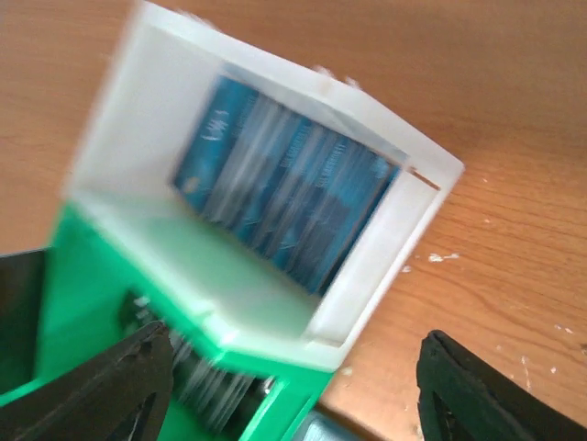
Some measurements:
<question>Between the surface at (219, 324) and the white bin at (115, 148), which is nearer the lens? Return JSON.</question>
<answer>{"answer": "surface at (219, 324)"}</answer>
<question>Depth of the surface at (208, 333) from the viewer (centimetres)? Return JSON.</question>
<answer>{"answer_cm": 16}</answer>
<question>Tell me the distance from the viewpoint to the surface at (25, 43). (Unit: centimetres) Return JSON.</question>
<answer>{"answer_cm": 39}</answer>
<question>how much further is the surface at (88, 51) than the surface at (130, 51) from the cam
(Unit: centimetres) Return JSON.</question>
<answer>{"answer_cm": 14}</answer>
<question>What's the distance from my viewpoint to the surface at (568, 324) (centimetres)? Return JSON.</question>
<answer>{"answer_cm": 17}</answer>
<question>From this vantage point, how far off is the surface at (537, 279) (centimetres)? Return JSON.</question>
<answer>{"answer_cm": 18}</answer>
